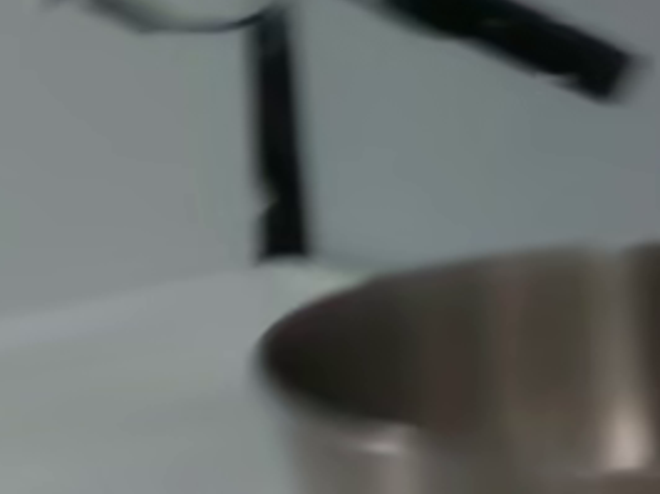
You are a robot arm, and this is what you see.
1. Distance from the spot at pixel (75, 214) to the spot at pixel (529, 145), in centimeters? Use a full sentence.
From the spot at pixel (529, 145) to the spot at pixel (75, 214) it is 29.4 cm.
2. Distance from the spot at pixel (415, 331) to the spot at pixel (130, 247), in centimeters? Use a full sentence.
From the spot at pixel (130, 247) to the spot at pixel (415, 331) it is 51.6 cm.
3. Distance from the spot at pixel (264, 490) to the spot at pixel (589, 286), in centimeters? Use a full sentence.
From the spot at pixel (589, 286) to the spot at pixel (264, 490) it is 20.2 cm.
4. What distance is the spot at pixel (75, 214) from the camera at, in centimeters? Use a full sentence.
In this image, the depth of the spot at pixel (75, 214) is roughly 95.3 cm.
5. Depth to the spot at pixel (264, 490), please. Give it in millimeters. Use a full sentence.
Along the camera's viewing axis, the spot at pixel (264, 490) is 647 mm out.
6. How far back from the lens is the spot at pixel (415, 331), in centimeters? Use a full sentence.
The distance from the camera to the spot at pixel (415, 331) is 48.8 cm.
